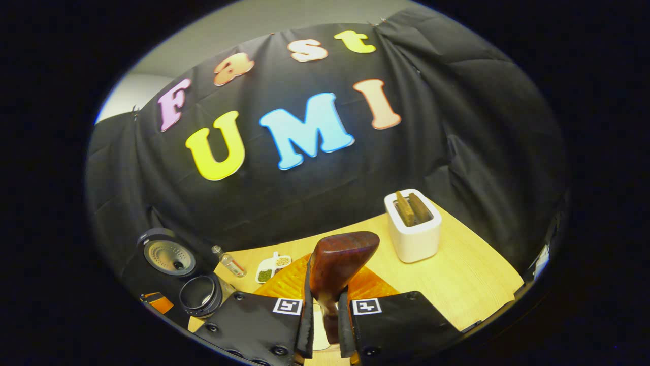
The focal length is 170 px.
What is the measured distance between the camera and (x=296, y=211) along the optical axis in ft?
2.630

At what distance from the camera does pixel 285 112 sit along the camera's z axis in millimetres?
661

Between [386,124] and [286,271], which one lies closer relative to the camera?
[286,271]

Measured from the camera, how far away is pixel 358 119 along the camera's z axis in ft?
2.347

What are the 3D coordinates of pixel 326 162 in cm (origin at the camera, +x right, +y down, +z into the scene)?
(1.0, -13.0, 74.5)

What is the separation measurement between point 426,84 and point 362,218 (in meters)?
0.996

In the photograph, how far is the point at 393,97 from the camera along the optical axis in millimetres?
715

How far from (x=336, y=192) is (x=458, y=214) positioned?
71.9cm

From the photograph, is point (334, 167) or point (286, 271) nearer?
point (286, 271)

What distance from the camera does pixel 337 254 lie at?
69mm

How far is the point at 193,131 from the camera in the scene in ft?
2.129

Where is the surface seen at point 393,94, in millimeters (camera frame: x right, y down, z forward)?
(385, -584, 709)

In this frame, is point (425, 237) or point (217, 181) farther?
point (217, 181)

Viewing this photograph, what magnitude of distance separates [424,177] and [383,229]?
0.492 metres

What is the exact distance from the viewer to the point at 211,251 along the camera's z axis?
0.841 metres

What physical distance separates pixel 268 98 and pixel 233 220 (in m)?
0.759

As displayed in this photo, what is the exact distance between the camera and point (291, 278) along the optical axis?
0.095 meters
